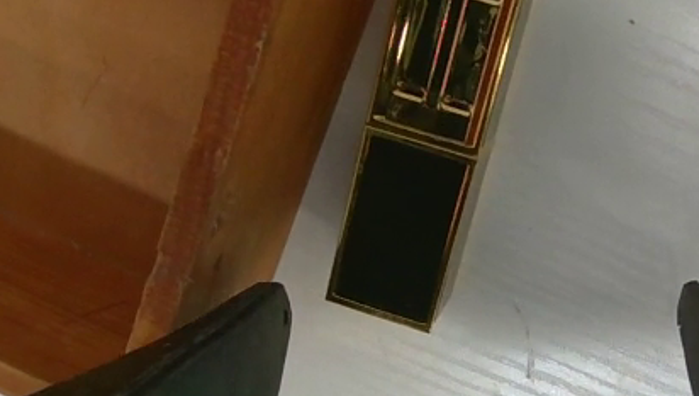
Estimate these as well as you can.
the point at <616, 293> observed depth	15.1 cm.
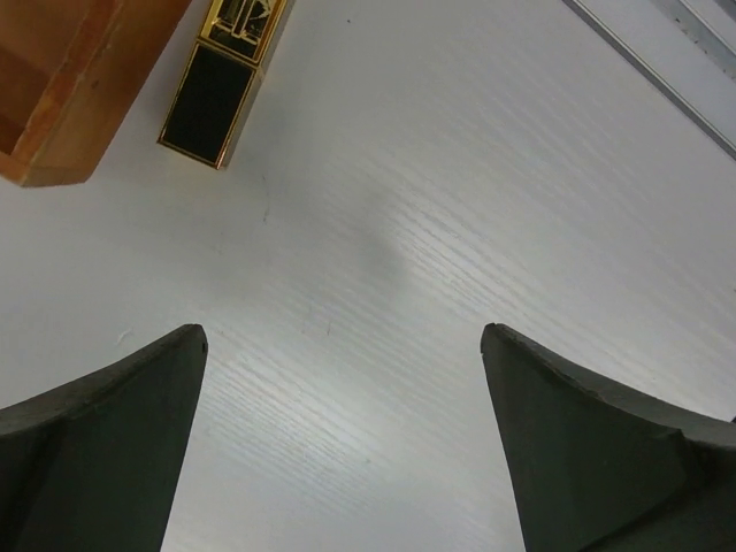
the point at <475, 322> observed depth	21.7 cm.
